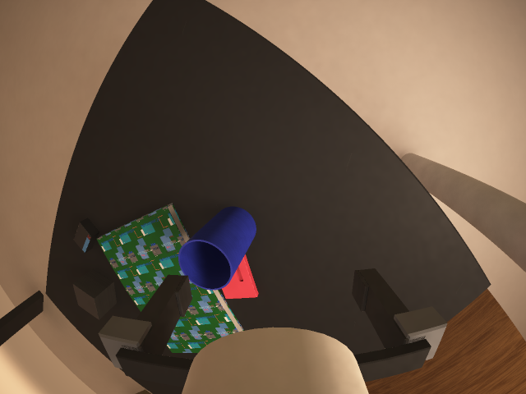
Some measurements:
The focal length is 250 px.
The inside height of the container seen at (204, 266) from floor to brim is 8.3 cm.
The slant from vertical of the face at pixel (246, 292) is 90 degrees.
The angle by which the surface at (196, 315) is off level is 0 degrees.
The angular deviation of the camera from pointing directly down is 21 degrees.
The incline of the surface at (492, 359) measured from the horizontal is 90 degrees.
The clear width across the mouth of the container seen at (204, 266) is 4.8 cm.
